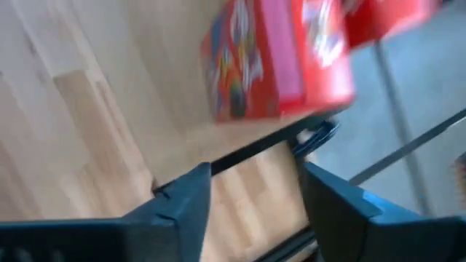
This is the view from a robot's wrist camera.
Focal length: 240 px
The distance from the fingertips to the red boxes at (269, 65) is 2 inches.
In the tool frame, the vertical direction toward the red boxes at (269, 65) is up.
